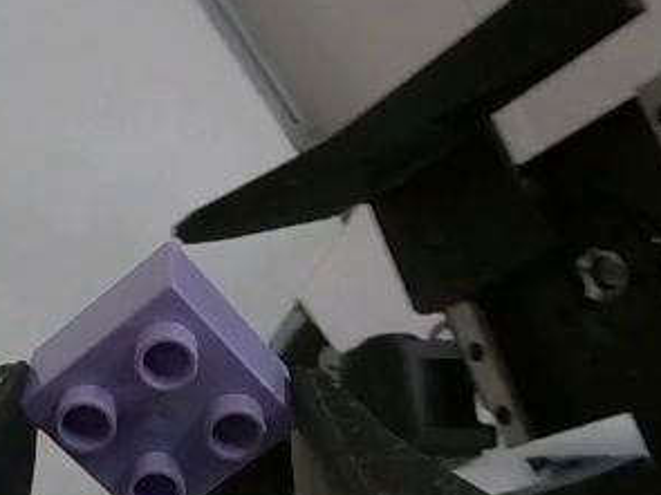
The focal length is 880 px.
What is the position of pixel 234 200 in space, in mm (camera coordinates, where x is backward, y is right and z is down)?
(-220, -25, -12)

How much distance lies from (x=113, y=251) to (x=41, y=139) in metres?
0.080

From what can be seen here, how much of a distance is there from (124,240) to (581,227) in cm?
34.7

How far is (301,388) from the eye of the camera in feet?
0.433

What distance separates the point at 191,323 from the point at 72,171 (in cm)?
42.0

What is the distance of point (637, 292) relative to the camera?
23.4 cm

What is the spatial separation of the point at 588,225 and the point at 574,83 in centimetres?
49.1

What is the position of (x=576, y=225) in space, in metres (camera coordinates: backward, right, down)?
(-0.250, 0.065, -0.006)

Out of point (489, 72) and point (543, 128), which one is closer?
point (489, 72)

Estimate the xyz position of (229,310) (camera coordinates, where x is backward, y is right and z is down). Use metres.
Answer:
(-0.141, -0.017, 0.010)

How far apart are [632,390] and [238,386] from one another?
0.136 metres

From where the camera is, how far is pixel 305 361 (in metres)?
0.640

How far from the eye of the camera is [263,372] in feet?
0.446

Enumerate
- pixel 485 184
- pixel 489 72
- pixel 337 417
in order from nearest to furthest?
pixel 337 417, pixel 489 72, pixel 485 184

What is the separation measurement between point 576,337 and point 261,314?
387 mm

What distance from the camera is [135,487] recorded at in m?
0.136

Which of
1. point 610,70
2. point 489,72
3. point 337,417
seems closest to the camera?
point 337,417

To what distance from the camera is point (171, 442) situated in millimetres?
134

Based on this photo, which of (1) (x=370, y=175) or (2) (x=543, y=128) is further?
(2) (x=543, y=128)

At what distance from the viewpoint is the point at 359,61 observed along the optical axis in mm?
752

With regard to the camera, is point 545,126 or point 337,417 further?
point 545,126

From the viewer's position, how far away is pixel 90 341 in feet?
0.420

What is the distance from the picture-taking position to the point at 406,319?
2.532 feet
